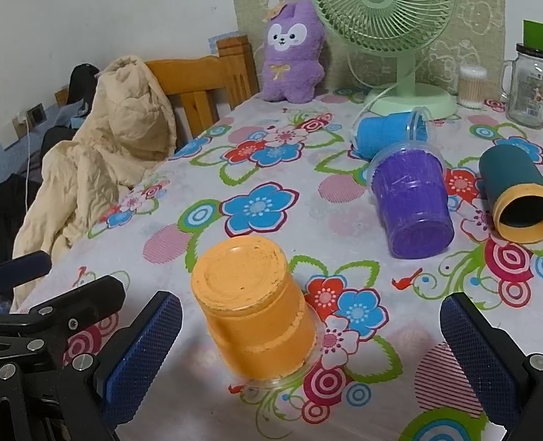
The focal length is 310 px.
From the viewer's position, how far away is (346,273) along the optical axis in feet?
0.805

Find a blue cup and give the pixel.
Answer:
(389, 135)

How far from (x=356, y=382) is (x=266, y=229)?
175 millimetres

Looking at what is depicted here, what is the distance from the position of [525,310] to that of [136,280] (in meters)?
0.342

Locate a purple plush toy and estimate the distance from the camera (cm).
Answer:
[293, 54], 54.4 cm

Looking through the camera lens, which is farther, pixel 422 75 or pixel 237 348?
pixel 422 75

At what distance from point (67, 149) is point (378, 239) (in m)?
0.682

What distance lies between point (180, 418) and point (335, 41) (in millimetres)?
685

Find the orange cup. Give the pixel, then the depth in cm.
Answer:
(255, 310), 14.5 cm

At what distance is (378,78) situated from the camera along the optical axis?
1.946ft

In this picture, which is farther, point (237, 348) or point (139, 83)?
point (139, 83)

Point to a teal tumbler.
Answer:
(518,196)

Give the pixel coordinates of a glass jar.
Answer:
[529, 85]

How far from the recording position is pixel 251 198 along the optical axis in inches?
14.08

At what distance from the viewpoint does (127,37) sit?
0.769m

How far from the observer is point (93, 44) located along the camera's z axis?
833mm

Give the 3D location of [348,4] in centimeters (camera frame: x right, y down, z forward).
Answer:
(10.1, -30.8, 35.8)

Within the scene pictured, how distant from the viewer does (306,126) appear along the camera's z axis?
19.46 inches

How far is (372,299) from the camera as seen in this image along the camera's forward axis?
221 mm

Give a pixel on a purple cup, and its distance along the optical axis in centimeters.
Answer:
(412, 206), 21.8 centimeters

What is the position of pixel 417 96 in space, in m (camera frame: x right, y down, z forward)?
(0.255, -0.221, 0.479)

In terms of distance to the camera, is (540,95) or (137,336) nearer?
(137,336)

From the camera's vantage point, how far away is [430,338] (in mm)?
183
